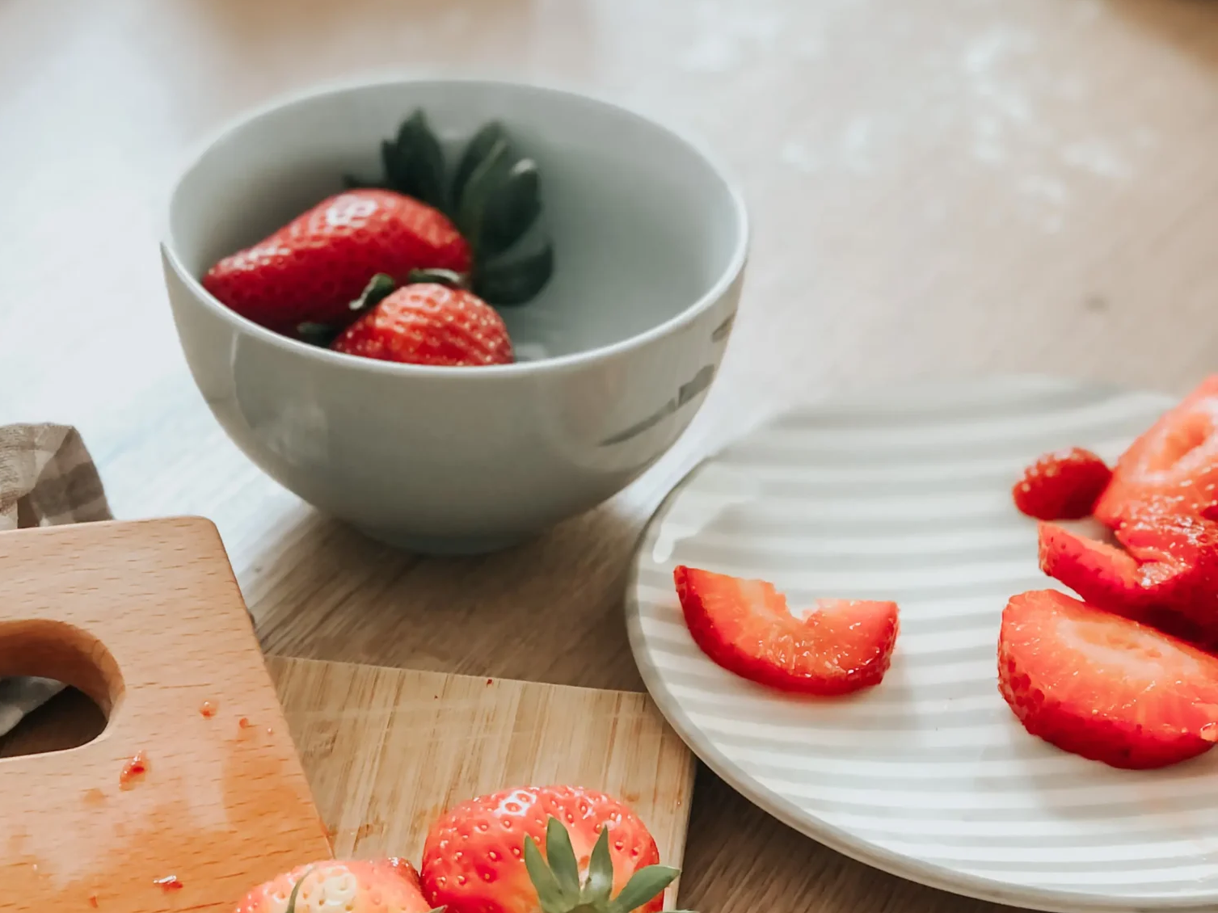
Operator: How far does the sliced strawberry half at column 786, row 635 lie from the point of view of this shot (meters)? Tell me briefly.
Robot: Maybe 0.633 m.
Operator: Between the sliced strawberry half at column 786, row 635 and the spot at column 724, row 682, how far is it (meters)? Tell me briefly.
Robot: roughly 0.015 m
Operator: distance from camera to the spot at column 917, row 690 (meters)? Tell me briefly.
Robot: Depth: 0.637 m.
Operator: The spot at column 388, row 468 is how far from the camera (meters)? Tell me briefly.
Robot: It's about 0.639 m away.
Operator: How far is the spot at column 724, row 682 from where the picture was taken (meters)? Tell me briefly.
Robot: Roughly 0.633 m from the viewpoint.
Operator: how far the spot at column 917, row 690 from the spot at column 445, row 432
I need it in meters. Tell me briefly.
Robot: It comes to 0.102 m.
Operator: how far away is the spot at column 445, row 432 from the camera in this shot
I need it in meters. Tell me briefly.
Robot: Roughly 0.630 m from the viewpoint.
